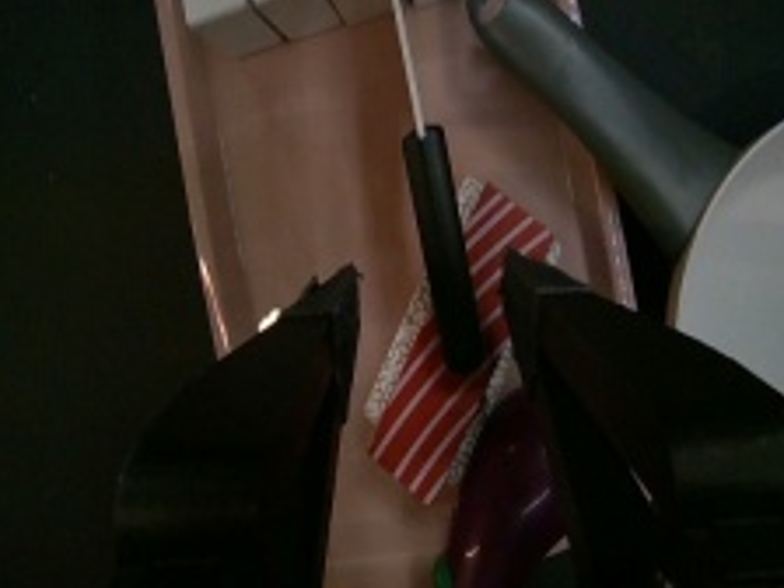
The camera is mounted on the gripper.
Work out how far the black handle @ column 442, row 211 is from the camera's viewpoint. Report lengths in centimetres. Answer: I'd estimate 15.1 centimetres.
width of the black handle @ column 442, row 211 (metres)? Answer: That'd be about 0.011 metres.
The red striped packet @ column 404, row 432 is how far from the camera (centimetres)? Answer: Approximately 17.1 centimetres.
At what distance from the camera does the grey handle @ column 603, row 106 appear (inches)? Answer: I'd estimate 6.6 inches.
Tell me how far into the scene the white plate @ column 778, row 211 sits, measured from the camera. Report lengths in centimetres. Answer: About 17.5 centimetres from the camera.
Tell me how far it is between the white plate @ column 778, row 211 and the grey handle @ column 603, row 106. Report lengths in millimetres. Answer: Approximately 64 millimetres.
